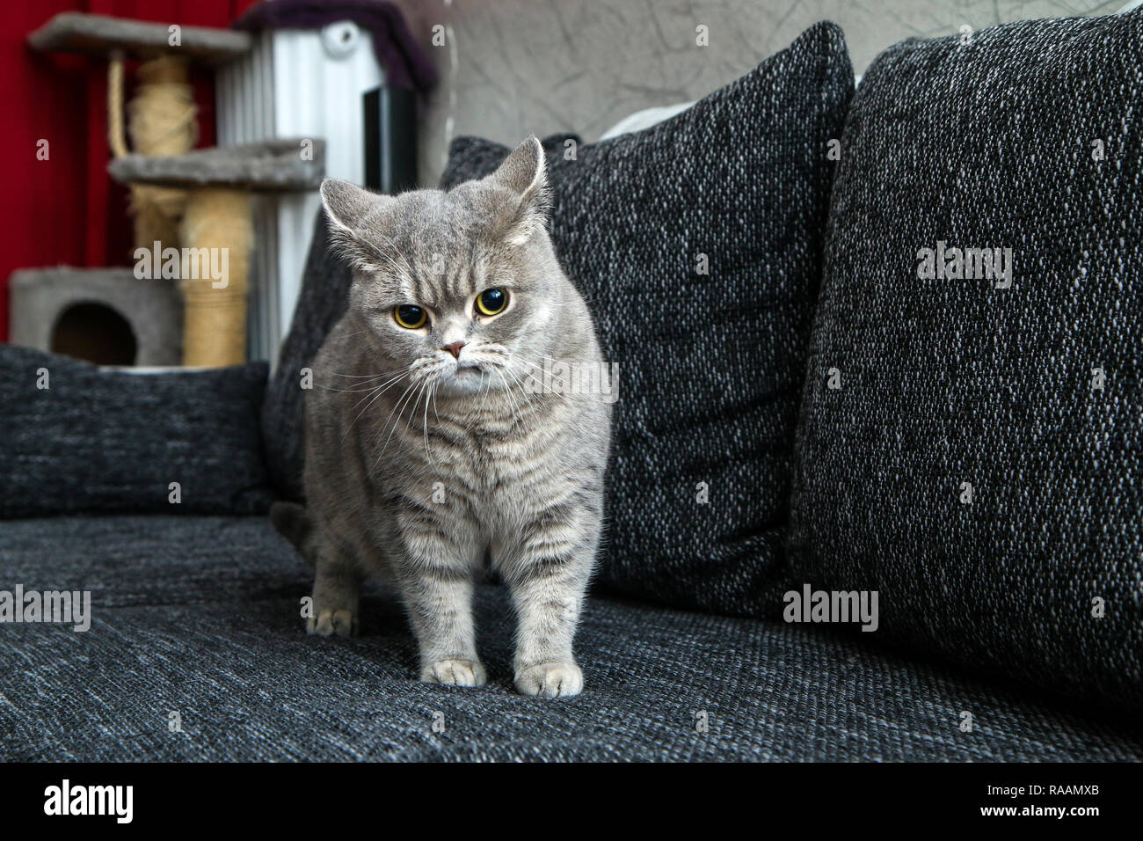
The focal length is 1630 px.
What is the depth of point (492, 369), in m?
1.281
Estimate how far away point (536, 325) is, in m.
1.305
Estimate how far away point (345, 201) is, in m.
1.340
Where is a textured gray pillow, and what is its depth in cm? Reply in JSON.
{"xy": [703, 320], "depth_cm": 141.1}
